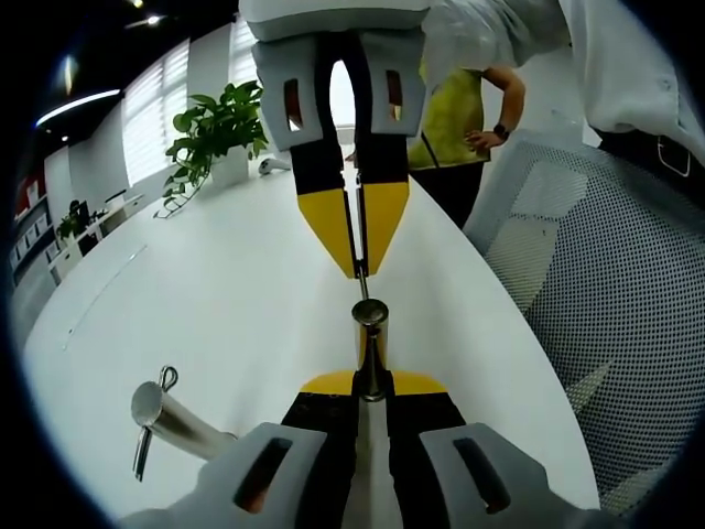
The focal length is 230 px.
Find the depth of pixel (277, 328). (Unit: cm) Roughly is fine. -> 16
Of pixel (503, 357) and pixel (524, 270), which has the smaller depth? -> pixel (503, 357)
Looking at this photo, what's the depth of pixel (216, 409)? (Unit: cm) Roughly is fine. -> 10
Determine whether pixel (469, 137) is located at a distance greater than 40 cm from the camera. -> yep
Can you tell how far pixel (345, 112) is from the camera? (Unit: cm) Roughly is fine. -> 185
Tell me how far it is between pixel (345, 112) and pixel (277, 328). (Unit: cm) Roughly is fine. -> 228
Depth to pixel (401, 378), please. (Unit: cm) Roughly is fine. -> 9
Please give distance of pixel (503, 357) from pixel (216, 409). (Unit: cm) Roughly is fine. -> 19
